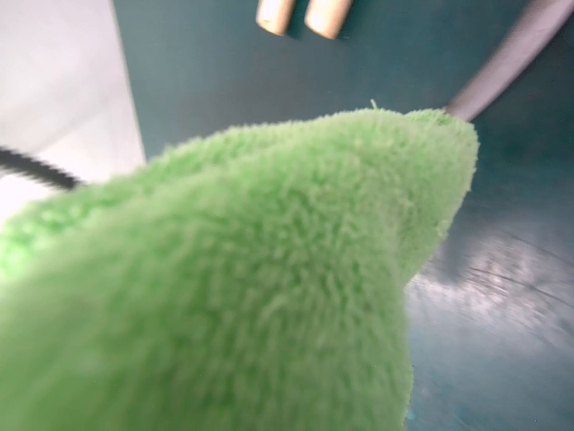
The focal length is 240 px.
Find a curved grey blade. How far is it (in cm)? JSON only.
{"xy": [545, 17], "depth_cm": 11.6}
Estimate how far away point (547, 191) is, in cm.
13.0
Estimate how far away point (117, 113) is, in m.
0.582
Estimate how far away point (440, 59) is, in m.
0.149
